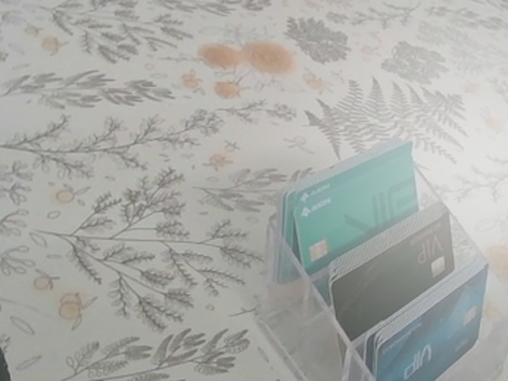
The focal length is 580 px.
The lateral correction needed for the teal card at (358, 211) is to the right.
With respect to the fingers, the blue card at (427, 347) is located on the right.
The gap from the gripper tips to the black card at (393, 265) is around 0.199 metres.
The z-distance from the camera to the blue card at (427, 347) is 0.281 metres.
